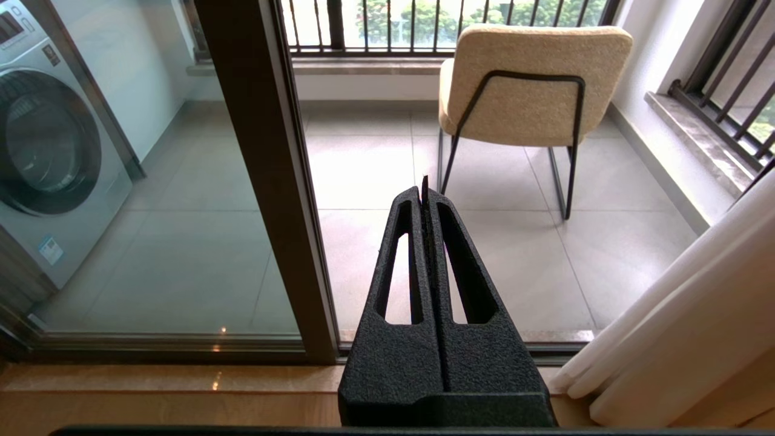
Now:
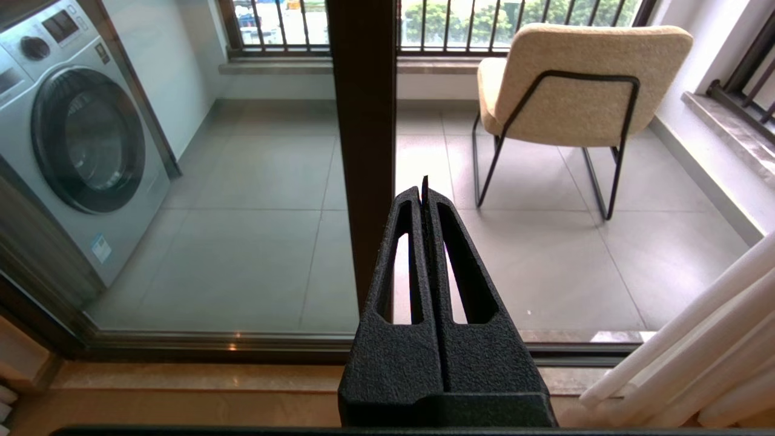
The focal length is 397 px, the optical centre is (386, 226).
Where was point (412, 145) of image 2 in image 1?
[378, 145]
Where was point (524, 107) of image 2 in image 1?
[475, 107]
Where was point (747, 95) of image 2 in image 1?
[704, 94]
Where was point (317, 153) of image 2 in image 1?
[218, 155]
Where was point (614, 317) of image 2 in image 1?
[565, 316]
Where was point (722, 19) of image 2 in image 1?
[679, 19]
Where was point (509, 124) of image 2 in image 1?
[462, 124]
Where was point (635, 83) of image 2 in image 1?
[580, 83]
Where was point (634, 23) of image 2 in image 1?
[599, 22]
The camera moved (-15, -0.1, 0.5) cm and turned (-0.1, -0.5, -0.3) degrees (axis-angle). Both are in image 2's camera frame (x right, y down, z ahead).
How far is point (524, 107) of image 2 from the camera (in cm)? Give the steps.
Match in image 1: (475, 107)
Lens distortion: small
Corrected for the turn = (475, 107) rotated by (0.1, 0.5, 0.3) degrees = (479, 106)
Disparity in x = 479 - 524 = -45 px
Pixels from centre = 479 - 386 = 93 px
Depth = (focal length * move right - pixels from centre * move ahead) / disparity = (397 * (-15) - 93 * 0.5) / (-45) = (-5955 - 46.5) / (-45) = -6001.5 / (-45) = 133.4 cm
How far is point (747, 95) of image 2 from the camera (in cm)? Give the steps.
Match in image 1: (704, 94)
Lens distortion: too large to triangulate
Estimated depth ≈ 163.7 cm
